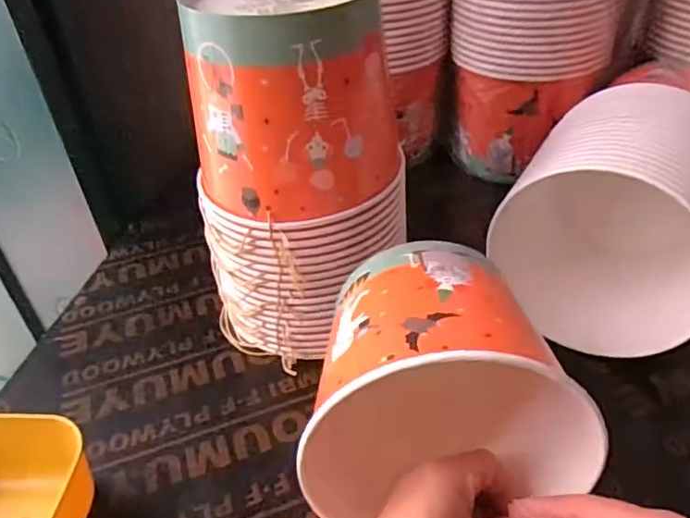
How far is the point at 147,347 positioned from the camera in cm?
52.8

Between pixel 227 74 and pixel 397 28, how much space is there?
0.308 metres

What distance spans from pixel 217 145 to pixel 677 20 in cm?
47.7

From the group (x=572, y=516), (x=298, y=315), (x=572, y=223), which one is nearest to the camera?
(x=572, y=516)

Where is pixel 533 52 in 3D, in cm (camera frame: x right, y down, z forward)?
(18.6, -20.4, 58.8)

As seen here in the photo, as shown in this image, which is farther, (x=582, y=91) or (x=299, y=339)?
(x=582, y=91)

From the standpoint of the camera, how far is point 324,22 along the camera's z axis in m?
0.356

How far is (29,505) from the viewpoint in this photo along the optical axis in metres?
0.415

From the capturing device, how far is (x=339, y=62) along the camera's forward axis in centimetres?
37.2

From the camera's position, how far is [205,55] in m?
0.370

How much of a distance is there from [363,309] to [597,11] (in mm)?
395

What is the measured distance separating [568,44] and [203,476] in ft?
1.658

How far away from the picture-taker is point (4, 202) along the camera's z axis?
0.740 metres

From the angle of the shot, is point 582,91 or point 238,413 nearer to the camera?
point 238,413

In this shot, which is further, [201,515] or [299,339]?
[299,339]

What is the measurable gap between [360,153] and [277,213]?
0.071 meters

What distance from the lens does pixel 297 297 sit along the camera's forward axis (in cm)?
44.8

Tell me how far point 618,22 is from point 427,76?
0.199 m

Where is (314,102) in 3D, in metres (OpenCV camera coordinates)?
(-0.019, -0.098, 0.372)

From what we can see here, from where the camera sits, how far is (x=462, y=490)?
1.036 feet

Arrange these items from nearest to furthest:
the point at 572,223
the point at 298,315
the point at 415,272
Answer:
1. the point at 415,272
2. the point at 298,315
3. the point at 572,223

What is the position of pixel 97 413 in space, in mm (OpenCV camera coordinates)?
(-196, 123, 468)

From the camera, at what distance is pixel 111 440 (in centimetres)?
44.4
